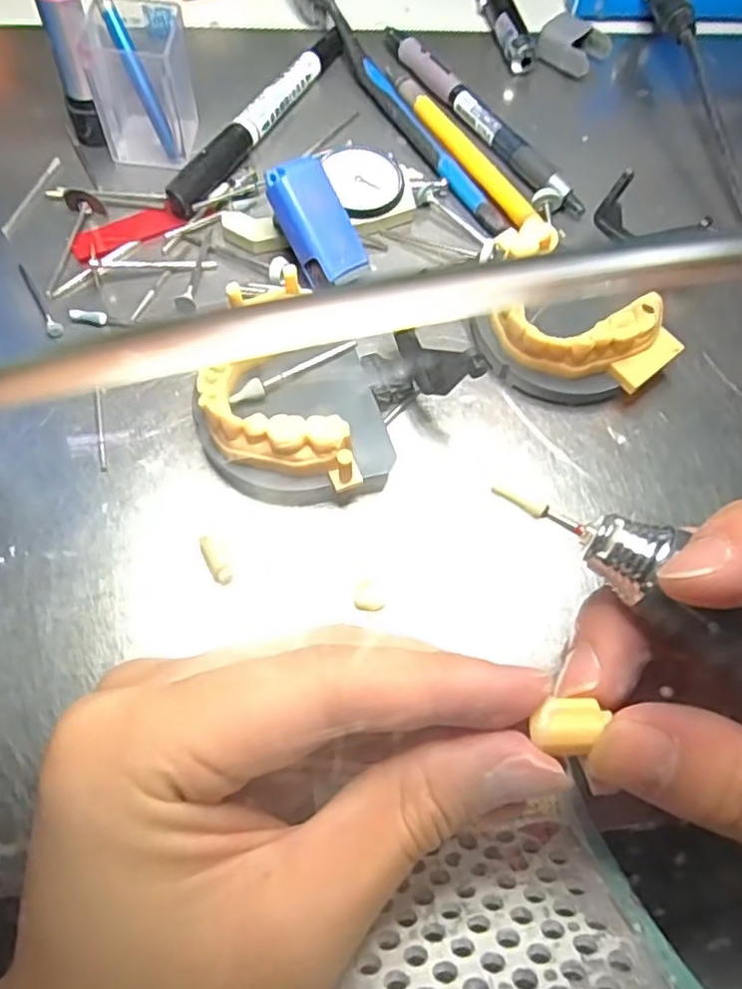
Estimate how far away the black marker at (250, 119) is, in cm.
29.6
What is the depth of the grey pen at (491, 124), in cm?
30.3
